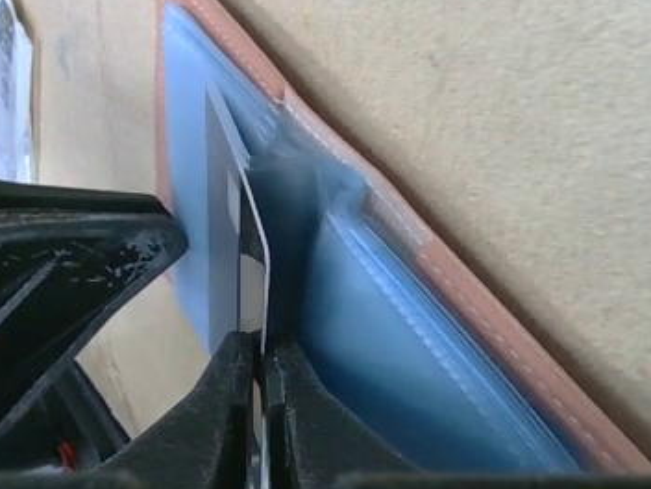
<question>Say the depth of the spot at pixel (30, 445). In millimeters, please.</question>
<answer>408 millimeters.</answer>
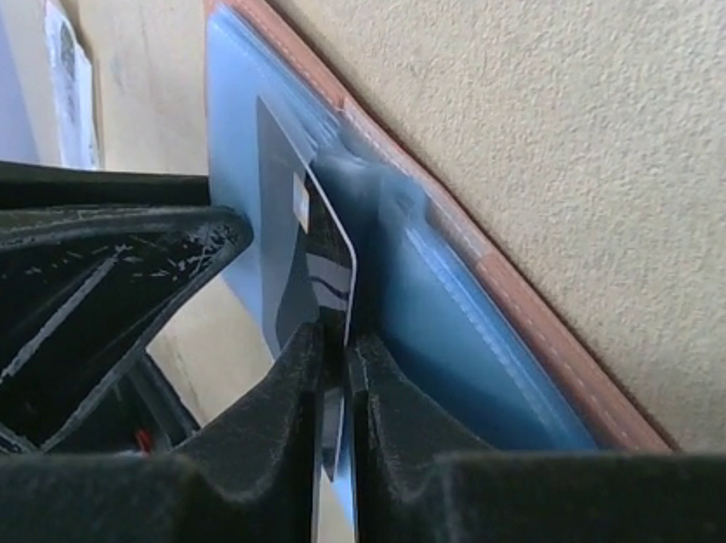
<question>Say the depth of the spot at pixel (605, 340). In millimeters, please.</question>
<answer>101 millimeters.</answer>
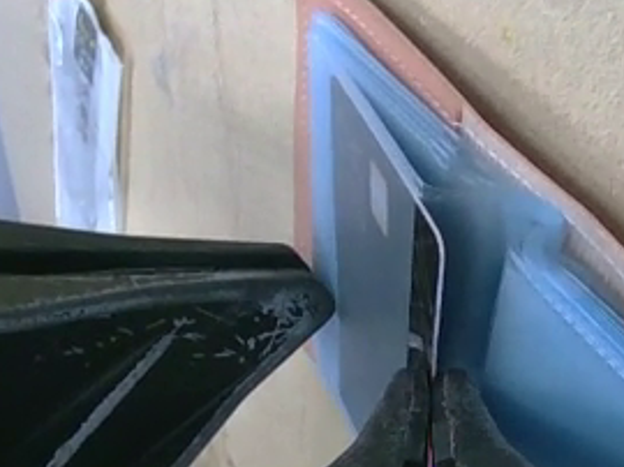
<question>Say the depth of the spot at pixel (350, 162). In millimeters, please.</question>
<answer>171 millimeters.</answer>
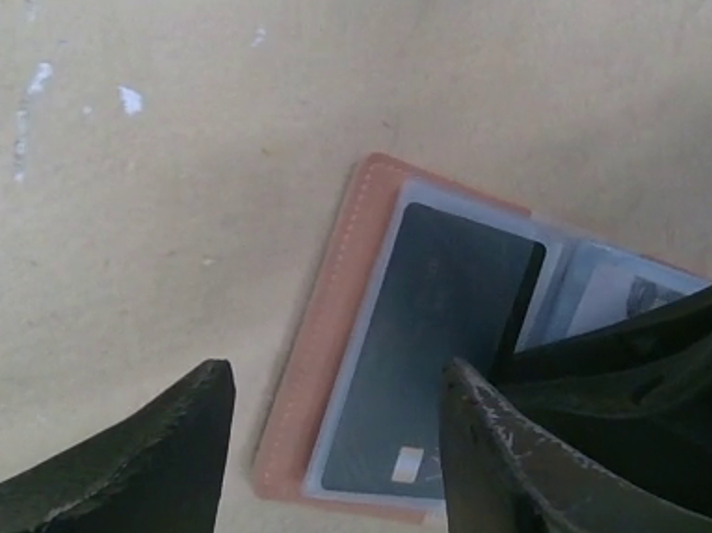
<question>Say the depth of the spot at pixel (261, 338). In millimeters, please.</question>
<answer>206 millimeters.</answer>
